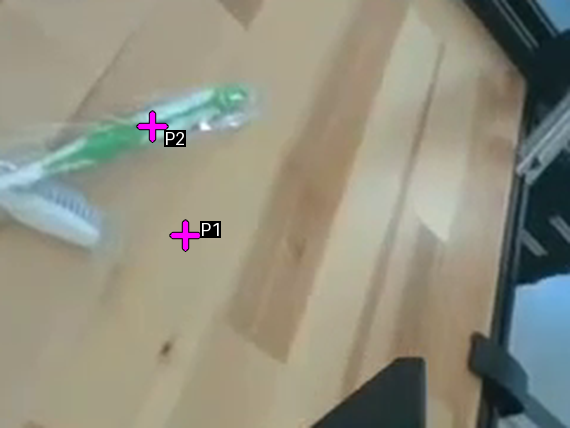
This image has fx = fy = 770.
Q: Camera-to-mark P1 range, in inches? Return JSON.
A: {"result_in": 13.8}
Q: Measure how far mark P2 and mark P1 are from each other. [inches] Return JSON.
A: {"result_in": 1.9}
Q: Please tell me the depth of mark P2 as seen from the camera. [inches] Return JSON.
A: {"result_in": 14.0}
